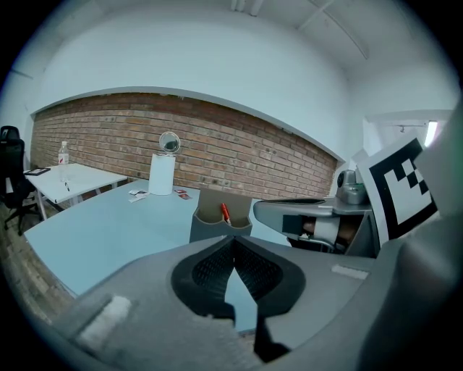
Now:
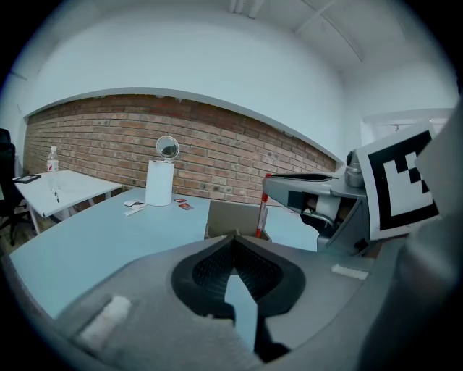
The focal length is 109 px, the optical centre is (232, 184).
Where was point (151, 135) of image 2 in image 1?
[155, 131]
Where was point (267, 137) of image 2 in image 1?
[265, 133]
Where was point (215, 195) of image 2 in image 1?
[214, 187]
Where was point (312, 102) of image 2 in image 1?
[312, 99]
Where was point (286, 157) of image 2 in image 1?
[284, 153]
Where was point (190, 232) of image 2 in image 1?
[186, 217]
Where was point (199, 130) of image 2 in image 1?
[199, 126]
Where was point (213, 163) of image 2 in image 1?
[212, 157]
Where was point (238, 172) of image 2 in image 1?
[236, 167]
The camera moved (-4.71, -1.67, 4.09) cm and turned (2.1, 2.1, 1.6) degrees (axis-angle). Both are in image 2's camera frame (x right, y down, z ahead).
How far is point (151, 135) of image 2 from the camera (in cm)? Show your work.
In image 1: (155, 131)
Lens distortion: too large to triangulate
Depth: about 61.1 cm
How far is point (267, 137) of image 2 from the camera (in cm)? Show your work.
In image 1: (265, 133)
Lens distortion: small
Corrected for the turn = (265, 133) rotated by (-2.1, -2.1, -1.6) degrees = (259, 137)
Parallax in x = 259 - 267 = -8 px, too small to triangulate
Depth: about 82.7 cm
